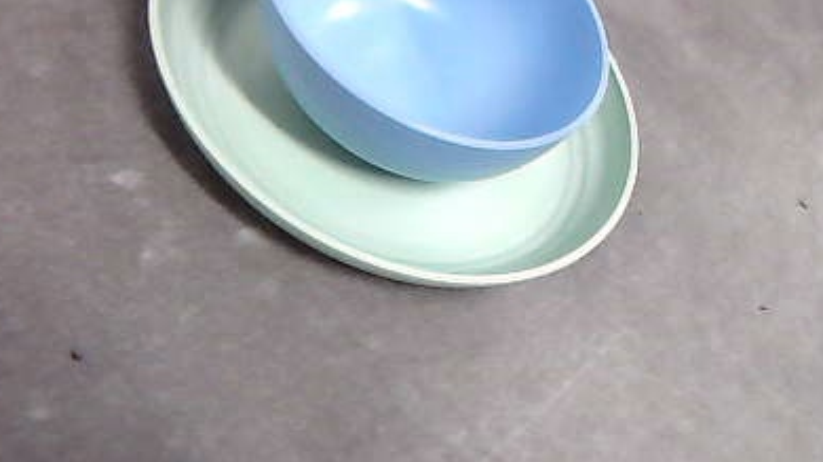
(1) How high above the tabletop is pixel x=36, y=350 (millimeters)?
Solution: Approx. 0 mm.
